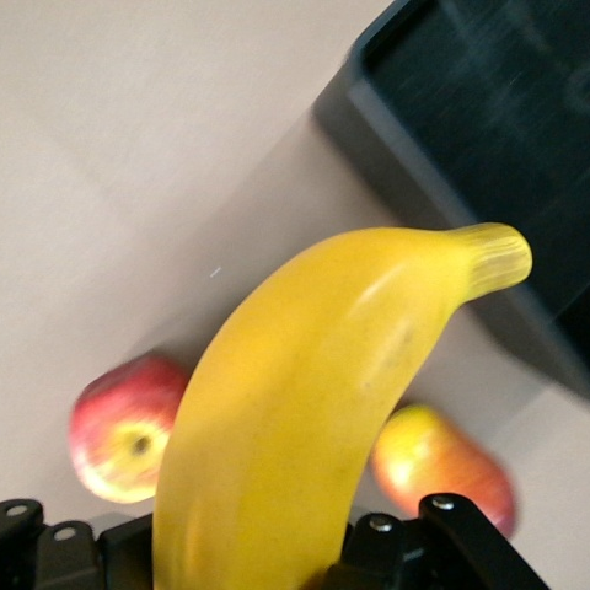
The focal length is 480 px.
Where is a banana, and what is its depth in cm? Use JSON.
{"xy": [294, 387], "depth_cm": 9.1}
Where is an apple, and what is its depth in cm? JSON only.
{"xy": [122, 417], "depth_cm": 22.9}
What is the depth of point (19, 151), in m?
0.25
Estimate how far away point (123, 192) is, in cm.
26.3
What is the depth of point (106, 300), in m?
0.27
